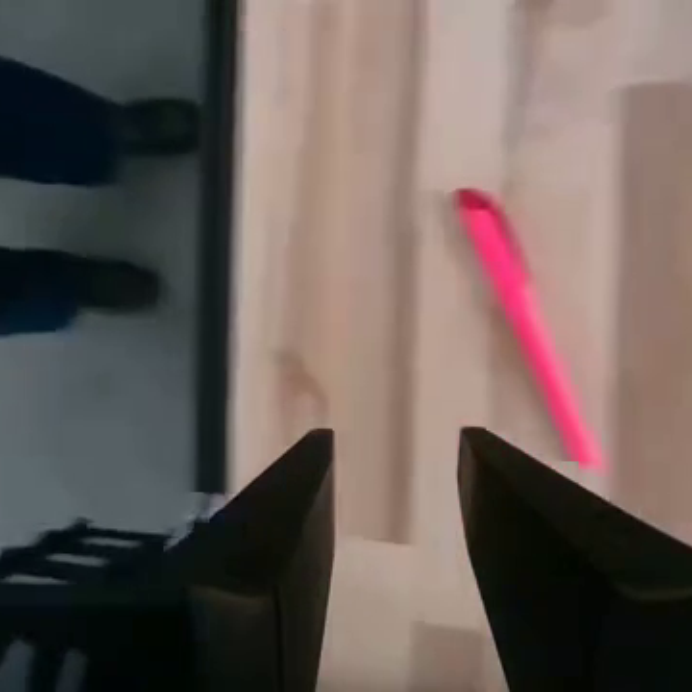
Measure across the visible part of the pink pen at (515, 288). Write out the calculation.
Actual size ≈ 14.0 cm
Opposite edges: (471, 190), (595, 468)
Size in pixels = √((595 − 471)² + (468 − 190)²) = 304 px
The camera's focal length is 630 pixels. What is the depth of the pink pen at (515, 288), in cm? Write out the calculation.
Distance = focal length × actual size / size in pixels = 630 × 14.0 / 304 = 29.0 cm
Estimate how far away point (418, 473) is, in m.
0.304
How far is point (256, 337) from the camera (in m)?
0.323
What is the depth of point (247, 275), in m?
0.324
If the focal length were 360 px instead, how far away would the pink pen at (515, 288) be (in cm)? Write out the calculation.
Distance = focal length × actual size / size in pixels = 360 × 14.0 / 304 = 16.6 cm
